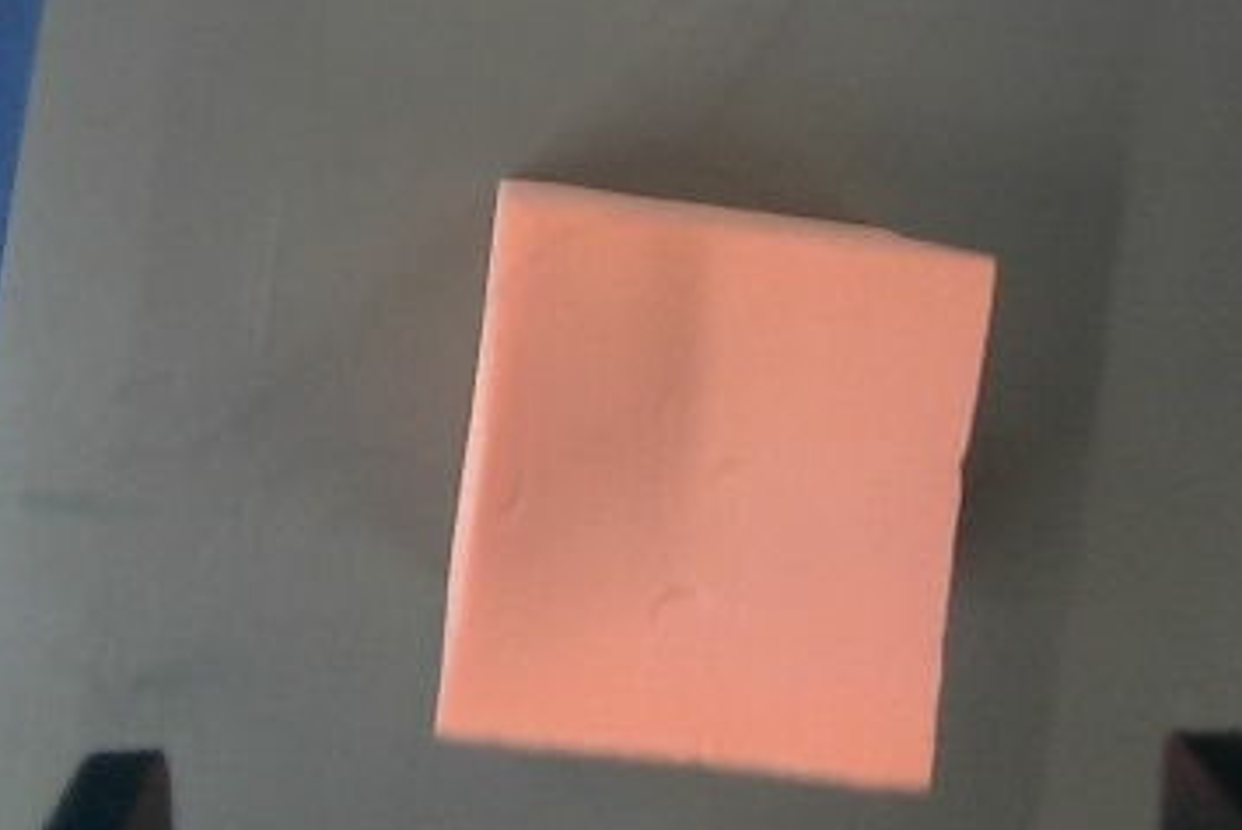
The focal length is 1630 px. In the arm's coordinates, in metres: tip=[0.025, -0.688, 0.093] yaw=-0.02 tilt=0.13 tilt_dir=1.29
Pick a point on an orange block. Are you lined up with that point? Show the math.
Orange block: at (711, 488)
Where the gripper would land: (634, 703)
Gap right in the picture ≈ 0.010 m
Gap up in the picture ≈ 0.024 m
Picture right, in the arm's axes = (cos(yaw), sin(yaw)) = (cos(-0.02), sin(-0.02)) = (1.000, -0.020)
Picture up, in the arm's axes = (-sin(yaw), cos(yaw)) = (0.020, 1.000)
Move = gap right · picture right + gap up · picture up = 0.010 · (1.000, -0.020) + 0.024 · (0.020, 1.000) = (0.010, 0.024) m
Goal = tip + move = (0.025, -0.688) + (0.010, 0.024) = (0.035, -0.664) m
Distance to move = √(0.010² + 0.024²) = 0.026 m
Lined up (within 0.02 m)? 0.026 ≥ 0.02, so no
